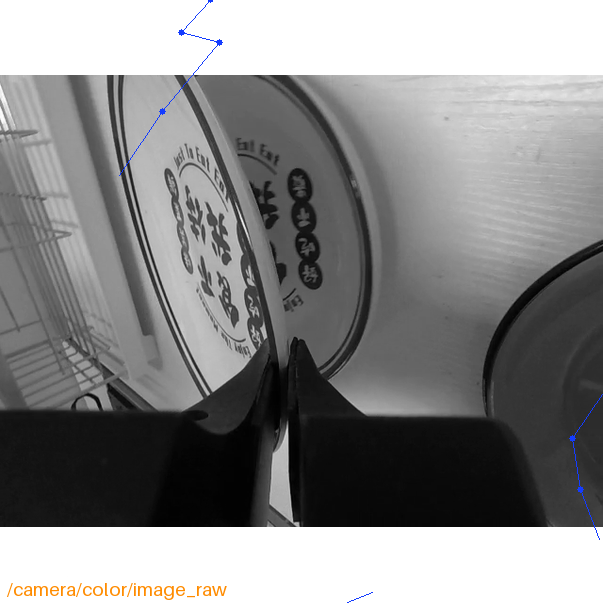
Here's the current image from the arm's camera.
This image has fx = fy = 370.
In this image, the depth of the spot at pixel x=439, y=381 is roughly 19.6 cm.
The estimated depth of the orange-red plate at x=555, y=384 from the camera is 14.0 cm.
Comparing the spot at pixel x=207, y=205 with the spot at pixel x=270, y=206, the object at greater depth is the spot at pixel x=270, y=206.
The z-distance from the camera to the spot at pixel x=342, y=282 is 19.9 cm.
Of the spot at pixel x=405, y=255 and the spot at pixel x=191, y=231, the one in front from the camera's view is the spot at pixel x=405, y=255.
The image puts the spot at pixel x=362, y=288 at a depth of 17.2 cm.
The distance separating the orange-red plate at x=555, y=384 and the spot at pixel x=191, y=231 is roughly 19.0 cm.
